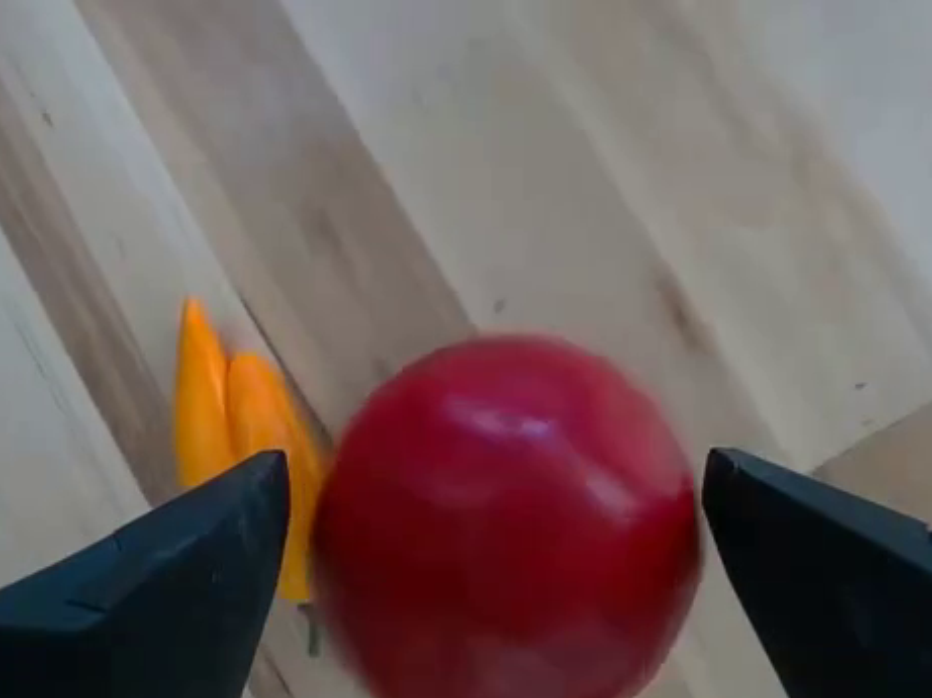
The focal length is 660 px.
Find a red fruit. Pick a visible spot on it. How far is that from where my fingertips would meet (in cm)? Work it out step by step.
Where the fingertips would meet: at (511, 478), depth ~ 10.9 cm
Red fruit: at (508, 531), depth ~ 9.2 cm
Ahead = object depth - fingertip depth = 9.2 - 10.9 = -1.7 cm
Right of the fingertips ~ -0.2 cm
Down from the fingertips ~ 0.5 cm
Distance = sqrt(ahead**2 + right**2 + down**2) = sqrt((-1.7)**2 + (-0.2)**2 + 0.5**2) = 1.8 cm
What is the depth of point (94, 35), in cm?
15.8
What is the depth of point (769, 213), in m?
0.142
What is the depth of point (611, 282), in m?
0.145
